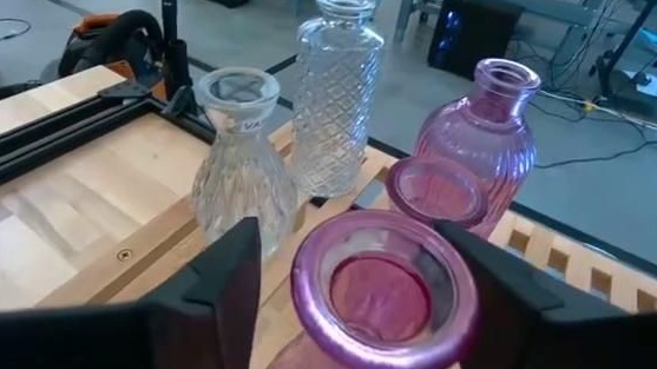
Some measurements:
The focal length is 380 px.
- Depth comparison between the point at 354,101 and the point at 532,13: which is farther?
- The point at 532,13
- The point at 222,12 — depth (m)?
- Approx. 3.10 metres
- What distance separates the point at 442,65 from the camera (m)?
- Approx. 2.74 metres
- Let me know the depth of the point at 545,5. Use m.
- Approx. 2.45 metres
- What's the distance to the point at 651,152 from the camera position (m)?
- Approx. 2.26 metres
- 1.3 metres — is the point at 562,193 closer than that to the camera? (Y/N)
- N
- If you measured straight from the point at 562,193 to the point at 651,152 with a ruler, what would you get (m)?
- Approx. 0.85 metres
